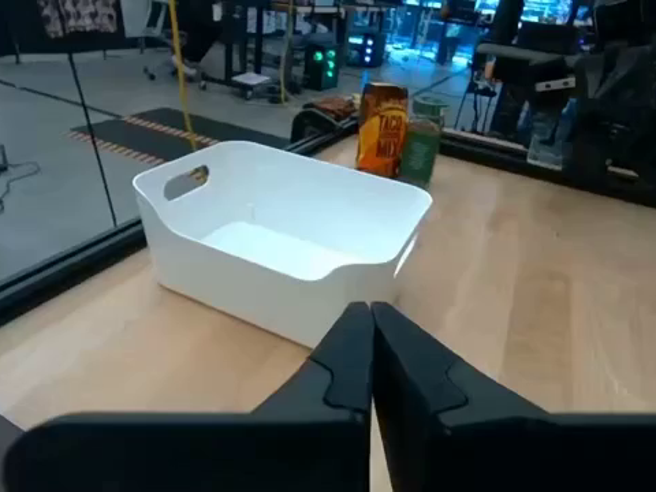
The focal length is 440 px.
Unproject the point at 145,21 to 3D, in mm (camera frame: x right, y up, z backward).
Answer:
(-2300, 2833, -5546)

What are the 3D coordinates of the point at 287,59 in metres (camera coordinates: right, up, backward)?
(-0.431, 1.988, -4.726)

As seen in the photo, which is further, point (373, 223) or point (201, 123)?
point (201, 123)

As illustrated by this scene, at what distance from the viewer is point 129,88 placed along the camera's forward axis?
4.343m

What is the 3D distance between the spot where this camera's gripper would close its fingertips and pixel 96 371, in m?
0.220

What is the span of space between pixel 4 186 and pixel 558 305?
2.790 metres

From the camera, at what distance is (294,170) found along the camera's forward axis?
0.395 meters

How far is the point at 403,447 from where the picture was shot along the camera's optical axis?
7.3 cm

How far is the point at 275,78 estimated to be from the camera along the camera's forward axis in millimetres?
4689

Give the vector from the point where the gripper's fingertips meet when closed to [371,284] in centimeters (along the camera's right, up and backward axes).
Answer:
(1.6, -0.3, -15.5)

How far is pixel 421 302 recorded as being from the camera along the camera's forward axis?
1.191ft

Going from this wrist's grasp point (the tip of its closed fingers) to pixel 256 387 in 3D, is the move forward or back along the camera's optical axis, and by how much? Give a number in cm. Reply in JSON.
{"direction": "forward", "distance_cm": 15.7}

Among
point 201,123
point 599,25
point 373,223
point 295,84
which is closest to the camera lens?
point 373,223

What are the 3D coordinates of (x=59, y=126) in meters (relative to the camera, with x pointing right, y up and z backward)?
(-1.988, 0.885, -3.244)

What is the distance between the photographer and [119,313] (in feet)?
1.010

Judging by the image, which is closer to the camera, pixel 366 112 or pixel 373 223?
pixel 373 223

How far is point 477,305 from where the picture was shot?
36.8 cm

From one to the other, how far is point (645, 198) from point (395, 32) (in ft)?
15.570

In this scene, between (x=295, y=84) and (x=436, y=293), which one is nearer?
(x=436, y=293)

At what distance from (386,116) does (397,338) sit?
49.3 cm

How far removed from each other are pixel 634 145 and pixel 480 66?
36.7 centimetres

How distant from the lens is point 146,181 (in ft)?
1.057

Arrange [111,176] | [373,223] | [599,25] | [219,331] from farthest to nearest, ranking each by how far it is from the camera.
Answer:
[111,176] → [599,25] → [373,223] → [219,331]

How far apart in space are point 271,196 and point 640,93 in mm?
403

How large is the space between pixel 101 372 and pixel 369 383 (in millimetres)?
248

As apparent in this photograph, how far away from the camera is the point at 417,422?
0.214 feet

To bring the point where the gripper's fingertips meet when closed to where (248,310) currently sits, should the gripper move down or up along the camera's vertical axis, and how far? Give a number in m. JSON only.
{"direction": "down", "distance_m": 0.025}
